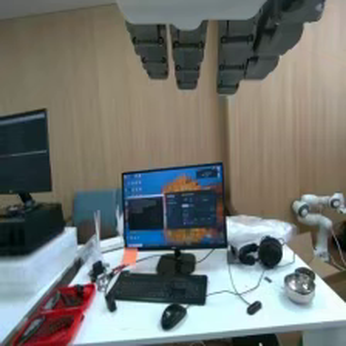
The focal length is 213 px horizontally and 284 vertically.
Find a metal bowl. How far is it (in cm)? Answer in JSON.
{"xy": [300, 286], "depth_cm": 81.4}
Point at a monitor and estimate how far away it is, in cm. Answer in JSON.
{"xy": [175, 207], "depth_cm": 111.5}
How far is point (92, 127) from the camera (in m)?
2.805
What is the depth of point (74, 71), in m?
2.766
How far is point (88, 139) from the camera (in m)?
2.819
